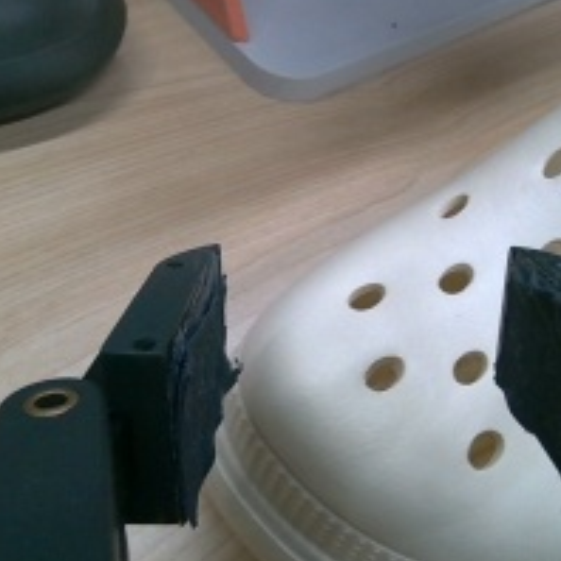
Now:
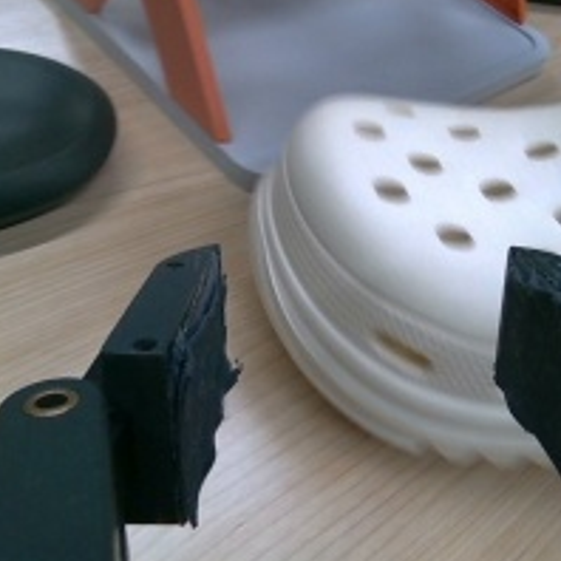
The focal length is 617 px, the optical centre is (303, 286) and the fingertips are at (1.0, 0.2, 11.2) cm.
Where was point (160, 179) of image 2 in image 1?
[171, 80]
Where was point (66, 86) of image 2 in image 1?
out of view
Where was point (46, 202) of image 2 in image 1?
[50, 95]
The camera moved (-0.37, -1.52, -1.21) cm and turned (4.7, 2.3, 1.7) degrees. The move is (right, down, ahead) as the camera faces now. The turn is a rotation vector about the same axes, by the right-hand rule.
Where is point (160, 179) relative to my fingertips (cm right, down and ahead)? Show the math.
Same point in image 1: (171, 80)
Lens distortion: small
Corrected for the turn = (171, 80) rotated by (-4.7, -2.3, -1.7) degrees = (143, 137)
Parallax in y = 137 - 179 = -42 px
Pixels from centre = 137 - 286 = -149 px
Depth = (focal length · move down - pixels from centre · move ahead) / parallax = (617 · (-1.52) - (-149) · (-1.21)) / (-42) = (-937.84 - 180.29) / (-42) = -1118.13 / (-42) = 26.6 cm
Right of the camera = (x - centre x) · depth / focal length = (160 - 303) · 26.6 / 617 = -6.2 cm
Down from the camera = (y - centre y) · depth / focal length = (179 - 286) · 26.6 / 617 = -4.6 cm
From the fingertips = (right, down, depth) - fingertips = (-6.2, -4.6, 26.6) - (1.0, 0.2, 11.2) = (-7.2, -4.8, 15.4) cm
Would the fingertips close on that exact spot? no
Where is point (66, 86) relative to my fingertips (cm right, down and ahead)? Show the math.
Same point in image 1: out of view, so can't triangulate
Depth ≈ 24.3 cm
Right of the camera = (x - centre x) · depth / focal length = (66 - 303) · 24.3 / 617 = -9.3 cm
Down from the camera = (y - centre y) · depth / focal length = (86 - 286) · 24.3 / 617 = -7.9 cm
From the fingertips = (right, down, depth) - fingertips = (-9.3, -7.9, 24.3) - (1.0, 0.2, 11.2) = (-10.3, -8.1, 13.1) cm
Would the fingertips close on that exact spot? no
